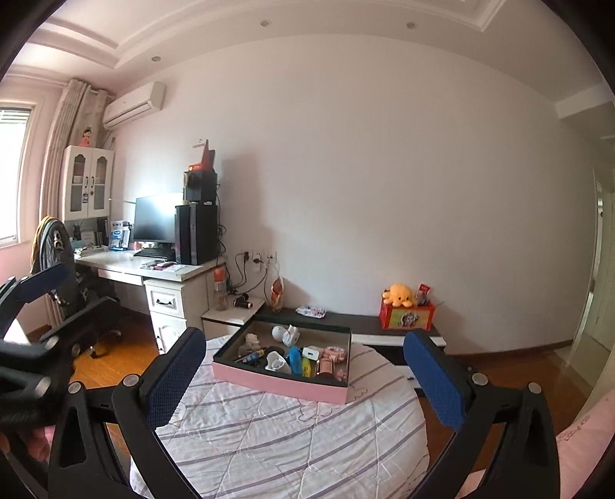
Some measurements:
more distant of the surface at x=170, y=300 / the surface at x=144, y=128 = surface at x=144, y=128
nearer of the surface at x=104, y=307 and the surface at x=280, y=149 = surface at x=104, y=307
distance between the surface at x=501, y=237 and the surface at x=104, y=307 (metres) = 2.03
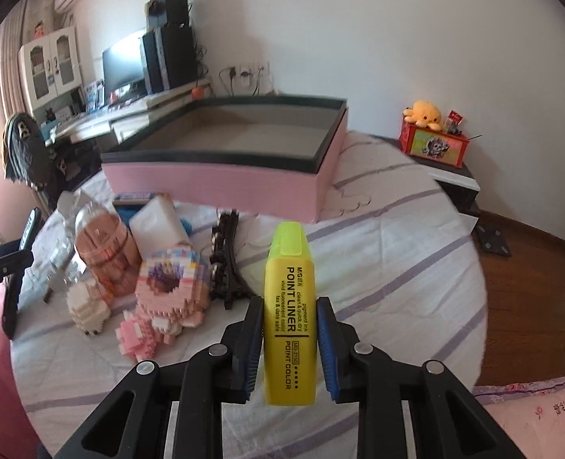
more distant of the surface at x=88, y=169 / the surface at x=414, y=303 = surface at x=88, y=169
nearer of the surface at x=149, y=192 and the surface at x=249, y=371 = surface at x=249, y=371
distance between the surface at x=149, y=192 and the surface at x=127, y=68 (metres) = 1.61
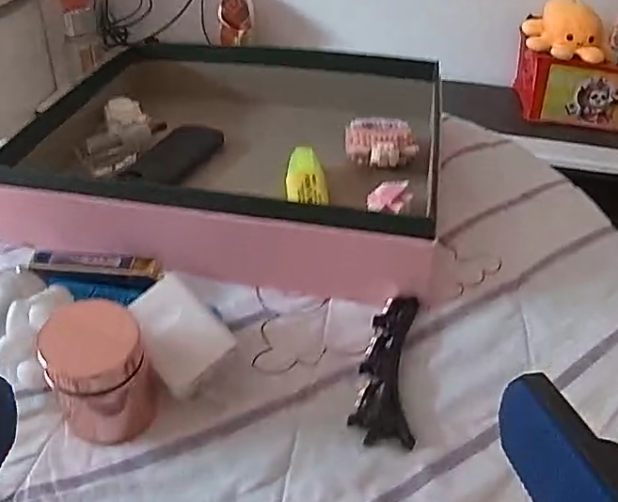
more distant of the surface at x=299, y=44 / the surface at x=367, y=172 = surface at x=299, y=44
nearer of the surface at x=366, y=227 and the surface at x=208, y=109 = surface at x=366, y=227
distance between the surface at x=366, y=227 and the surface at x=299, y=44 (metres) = 1.25
